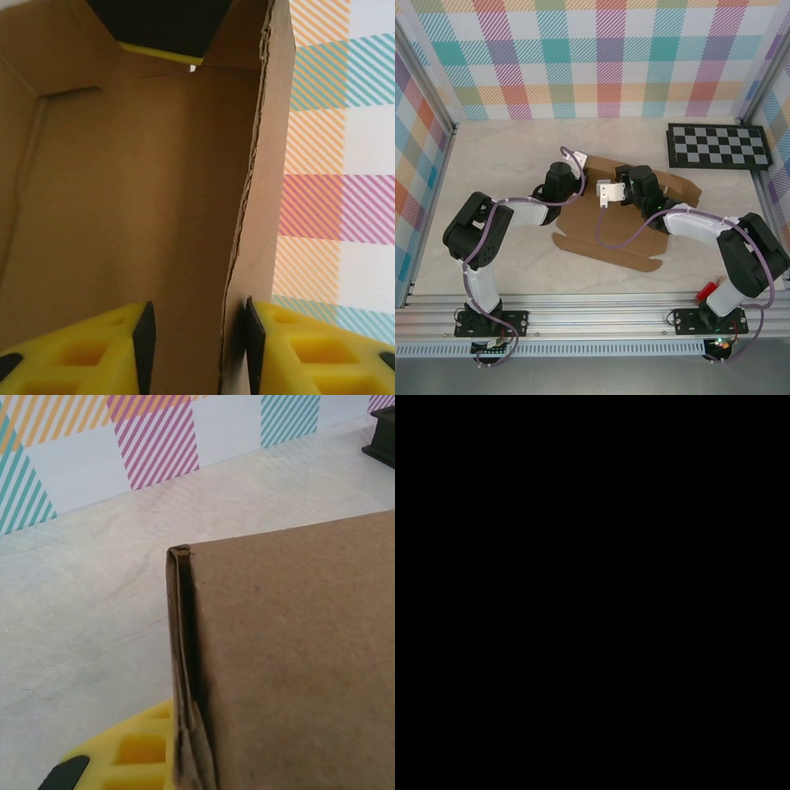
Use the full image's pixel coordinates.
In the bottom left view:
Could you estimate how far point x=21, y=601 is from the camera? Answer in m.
About 0.286 m.
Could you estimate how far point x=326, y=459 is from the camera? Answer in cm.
About 38.9 cm.
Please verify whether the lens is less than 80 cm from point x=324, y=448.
Yes.
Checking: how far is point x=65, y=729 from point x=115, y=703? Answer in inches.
About 1.3 in.
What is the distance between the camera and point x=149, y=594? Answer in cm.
About 27.4 cm.
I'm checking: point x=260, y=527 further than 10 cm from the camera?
Yes.
